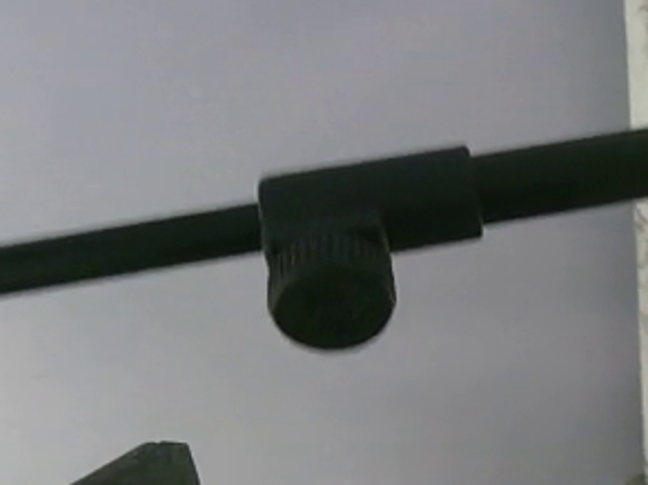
Along the viewing direction, how far away is the surface at (462, 297)? 0.583 meters
The surface at (337, 459) and the surface at (139, 285): distance? 0.186 meters
what is distance between the surface at (183, 303) and the surface at (174, 292) 0.009 meters
Quick one: depth of the surface at (123, 441)? 0.635 meters
Work out which of the surface at (275, 3) and the surface at (337, 459) is closer to the camera. the surface at (275, 3)
Give me the range from the camera to the surface at (183, 303). 0.596 meters
What's the camera's distance to the surface at (174, 292)? 0.593 meters
